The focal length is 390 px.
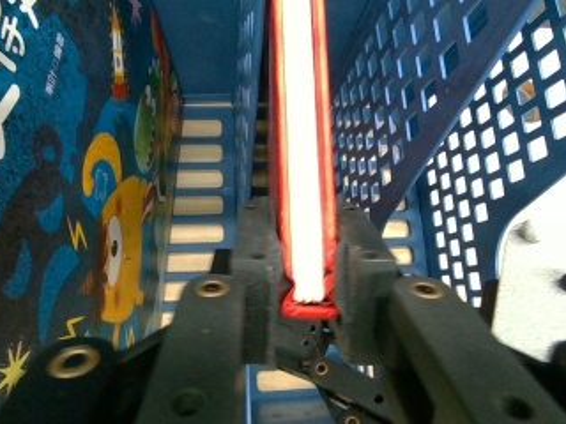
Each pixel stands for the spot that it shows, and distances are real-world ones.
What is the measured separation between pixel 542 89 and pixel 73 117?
23.8cm

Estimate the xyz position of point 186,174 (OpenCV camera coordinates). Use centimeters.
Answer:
(-8.4, -3.3, 33.1)

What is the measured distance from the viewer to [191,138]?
1.109 ft

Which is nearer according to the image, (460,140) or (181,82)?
(460,140)

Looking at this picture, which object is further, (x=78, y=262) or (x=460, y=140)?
(x=460, y=140)

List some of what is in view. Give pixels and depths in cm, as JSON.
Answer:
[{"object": "blue picture book", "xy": [23, 177], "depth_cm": 11.1}]

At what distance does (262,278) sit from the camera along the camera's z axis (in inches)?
3.14

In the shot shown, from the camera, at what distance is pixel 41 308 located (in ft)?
0.410

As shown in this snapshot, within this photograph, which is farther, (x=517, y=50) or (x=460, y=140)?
(x=460, y=140)

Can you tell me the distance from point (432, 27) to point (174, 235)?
0.237 meters

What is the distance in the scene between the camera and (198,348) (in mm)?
58

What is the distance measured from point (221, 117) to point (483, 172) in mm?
215

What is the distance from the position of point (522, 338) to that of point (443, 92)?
110 mm

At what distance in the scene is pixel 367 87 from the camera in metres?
0.252

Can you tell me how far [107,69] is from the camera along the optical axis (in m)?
0.165

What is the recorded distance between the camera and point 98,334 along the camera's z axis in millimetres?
174

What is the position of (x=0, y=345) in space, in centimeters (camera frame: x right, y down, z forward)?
(-8.1, 3.8, 10.5)

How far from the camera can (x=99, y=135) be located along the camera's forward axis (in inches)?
6.40
